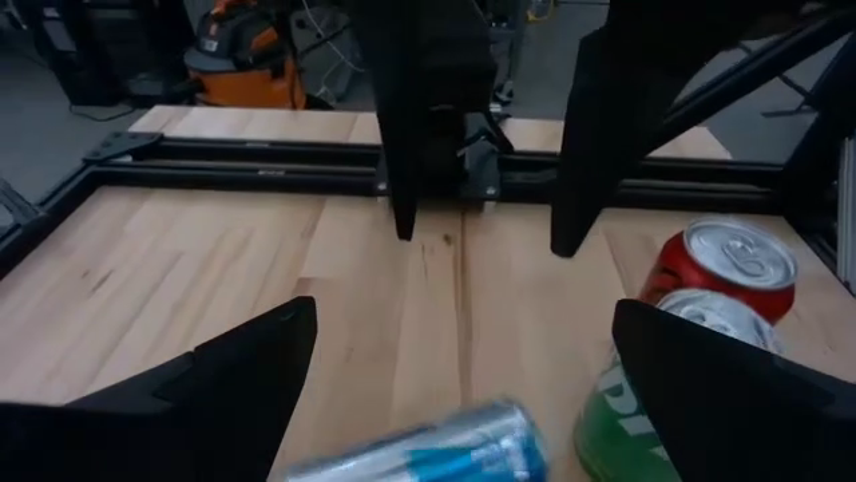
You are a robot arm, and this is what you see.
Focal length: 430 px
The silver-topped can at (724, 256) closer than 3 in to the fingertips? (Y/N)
N
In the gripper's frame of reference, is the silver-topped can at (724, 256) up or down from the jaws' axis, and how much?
down: 1.0 in
